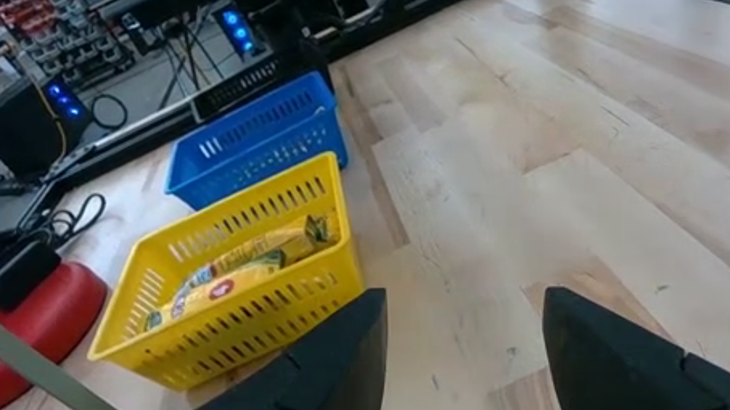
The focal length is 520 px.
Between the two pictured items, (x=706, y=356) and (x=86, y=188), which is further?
(x=86, y=188)

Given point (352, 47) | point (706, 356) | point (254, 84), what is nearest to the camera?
point (706, 356)

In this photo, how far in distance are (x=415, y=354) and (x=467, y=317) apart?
33mm

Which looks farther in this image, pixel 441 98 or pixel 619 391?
pixel 441 98

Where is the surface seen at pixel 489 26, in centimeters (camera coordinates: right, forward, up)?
(14.2, 58.0, 20.2)

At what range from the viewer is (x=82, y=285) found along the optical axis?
0.452 metres

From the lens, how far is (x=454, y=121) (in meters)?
0.442

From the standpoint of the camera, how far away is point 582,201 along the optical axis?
29.7cm

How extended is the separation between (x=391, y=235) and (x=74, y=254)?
378 mm

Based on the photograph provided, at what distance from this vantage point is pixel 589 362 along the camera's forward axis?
0.080m

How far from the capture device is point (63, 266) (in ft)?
1.580

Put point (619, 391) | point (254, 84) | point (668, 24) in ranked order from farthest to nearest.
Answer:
point (254, 84)
point (668, 24)
point (619, 391)

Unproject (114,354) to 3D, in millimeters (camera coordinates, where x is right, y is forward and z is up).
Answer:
(-129, 284, -78)

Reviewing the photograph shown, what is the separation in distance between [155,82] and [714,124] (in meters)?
5.531

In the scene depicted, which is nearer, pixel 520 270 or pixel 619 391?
pixel 619 391

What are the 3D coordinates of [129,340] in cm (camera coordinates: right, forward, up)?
(-13.4, 31.3, -7.8)

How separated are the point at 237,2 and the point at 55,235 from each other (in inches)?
13.13

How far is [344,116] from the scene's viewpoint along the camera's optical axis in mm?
550

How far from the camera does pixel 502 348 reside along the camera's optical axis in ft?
0.799

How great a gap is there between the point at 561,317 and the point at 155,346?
0.254 meters

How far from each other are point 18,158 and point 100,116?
1396mm

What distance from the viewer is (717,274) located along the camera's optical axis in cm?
22.1

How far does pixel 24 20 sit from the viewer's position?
17.490 ft
